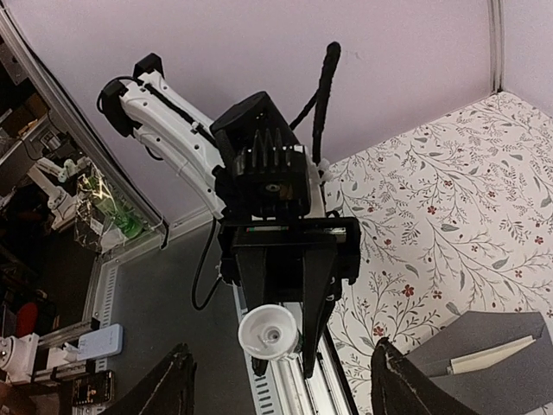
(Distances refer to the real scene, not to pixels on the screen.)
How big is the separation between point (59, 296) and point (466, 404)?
289.2 centimetres

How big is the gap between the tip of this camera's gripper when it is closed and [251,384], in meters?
0.370

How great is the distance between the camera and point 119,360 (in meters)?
0.495

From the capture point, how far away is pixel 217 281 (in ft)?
1.795

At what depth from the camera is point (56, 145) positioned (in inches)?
25.84

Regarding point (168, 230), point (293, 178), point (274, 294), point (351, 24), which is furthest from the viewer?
point (168, 230)

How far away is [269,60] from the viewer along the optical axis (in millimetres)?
533

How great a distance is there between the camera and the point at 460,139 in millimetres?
563

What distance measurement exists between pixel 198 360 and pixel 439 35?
33.86 inches

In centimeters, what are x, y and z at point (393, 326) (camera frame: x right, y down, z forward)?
(16.7, 17.3, 37.8)

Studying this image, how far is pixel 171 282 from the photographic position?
59.5 centimetres

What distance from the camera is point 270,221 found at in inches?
8.16

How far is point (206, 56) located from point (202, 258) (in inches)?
16.17

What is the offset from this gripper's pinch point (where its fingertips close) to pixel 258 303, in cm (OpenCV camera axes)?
(-1.2, 0.5, 7.4)

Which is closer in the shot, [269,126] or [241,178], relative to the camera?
[241,178]

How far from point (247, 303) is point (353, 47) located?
57.4cm

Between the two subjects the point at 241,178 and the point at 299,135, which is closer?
the point at 241,178

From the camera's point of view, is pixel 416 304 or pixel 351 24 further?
pixel 351 24

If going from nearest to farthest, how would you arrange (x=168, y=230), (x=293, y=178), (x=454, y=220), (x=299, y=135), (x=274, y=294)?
(x=293, y=178), (x=274, y=294), (x=454, y=220), (x=299, y=135), (x=168, y=230)

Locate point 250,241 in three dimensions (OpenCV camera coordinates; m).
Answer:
(-0.018, 0.024, 0.194)

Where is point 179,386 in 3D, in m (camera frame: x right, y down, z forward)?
(-0.031, 0.057, 0.078)

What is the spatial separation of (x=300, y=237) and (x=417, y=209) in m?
0.385

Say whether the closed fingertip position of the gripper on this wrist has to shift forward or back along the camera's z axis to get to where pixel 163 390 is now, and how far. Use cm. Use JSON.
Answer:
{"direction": "back", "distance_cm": 2.7}

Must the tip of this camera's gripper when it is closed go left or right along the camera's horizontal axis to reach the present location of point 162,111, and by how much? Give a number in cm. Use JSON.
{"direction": "left", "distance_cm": 14.1}

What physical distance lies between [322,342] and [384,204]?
27.8cm

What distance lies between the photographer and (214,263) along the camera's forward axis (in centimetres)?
58.7

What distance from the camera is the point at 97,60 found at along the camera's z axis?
0.443 m
